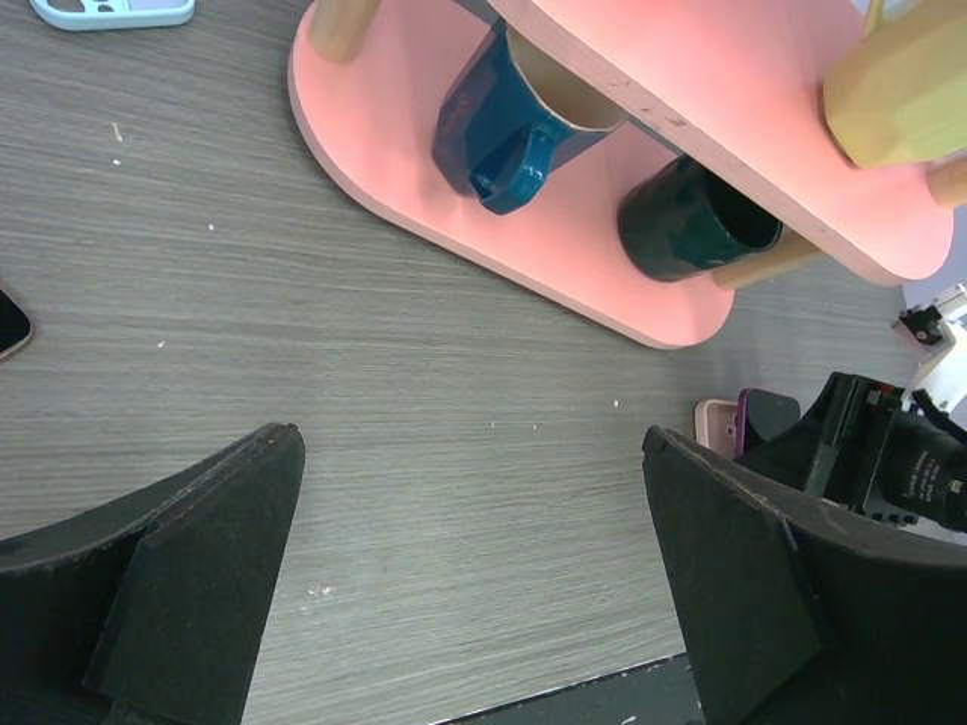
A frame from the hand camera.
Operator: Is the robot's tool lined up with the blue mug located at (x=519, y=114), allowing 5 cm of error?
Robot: yes
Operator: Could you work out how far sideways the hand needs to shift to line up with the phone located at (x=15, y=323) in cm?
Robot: left 21.2 cm
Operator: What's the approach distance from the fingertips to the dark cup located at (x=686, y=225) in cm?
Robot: about 24.8 cm
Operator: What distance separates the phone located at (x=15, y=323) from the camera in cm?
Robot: about 27.0 cm
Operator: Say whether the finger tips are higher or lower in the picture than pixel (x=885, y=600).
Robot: higher
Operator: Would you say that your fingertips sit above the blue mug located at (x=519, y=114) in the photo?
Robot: no
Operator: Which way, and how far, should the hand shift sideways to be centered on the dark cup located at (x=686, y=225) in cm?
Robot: right 14.3 cm
